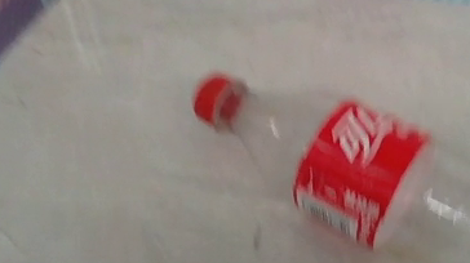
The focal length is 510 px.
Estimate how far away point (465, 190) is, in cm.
28.6
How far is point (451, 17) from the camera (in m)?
0.41
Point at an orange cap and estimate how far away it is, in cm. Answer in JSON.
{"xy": [220, 93], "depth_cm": 28.5}
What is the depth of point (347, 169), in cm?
23.0
